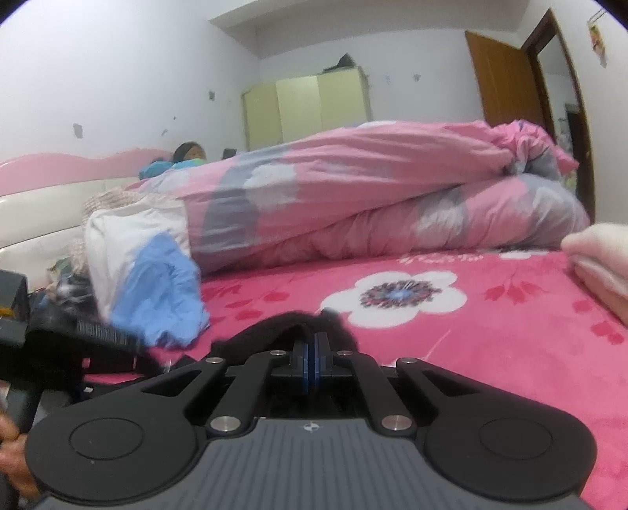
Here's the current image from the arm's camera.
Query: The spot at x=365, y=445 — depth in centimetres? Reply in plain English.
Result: The spot at x=365, y=445 sits 5.1 cm from the camera.
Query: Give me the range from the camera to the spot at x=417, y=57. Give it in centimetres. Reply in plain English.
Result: The camera sees the spot at x=417, y=57 at a depth of 203.4 cm.
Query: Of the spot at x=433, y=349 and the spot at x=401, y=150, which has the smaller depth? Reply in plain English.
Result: In the depth comparison of the spot at x=433, y=349 and the spot at x=401, y=150, the closer one is the spot at x=433, y=349.
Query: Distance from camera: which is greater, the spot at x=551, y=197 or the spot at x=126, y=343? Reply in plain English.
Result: Between the spot at x=551, y=197 and the spot at x=126, y=343, the object deeper in the scene is the spot at x=551, y=197.
